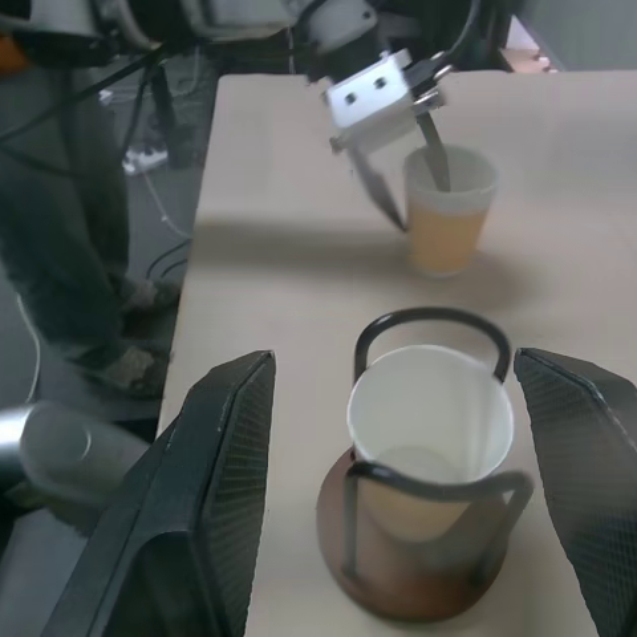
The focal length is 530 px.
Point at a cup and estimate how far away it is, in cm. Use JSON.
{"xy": [446, 219], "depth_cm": 37.1}
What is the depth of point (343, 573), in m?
0.263
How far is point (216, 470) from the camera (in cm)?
6.6
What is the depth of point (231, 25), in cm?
31.2
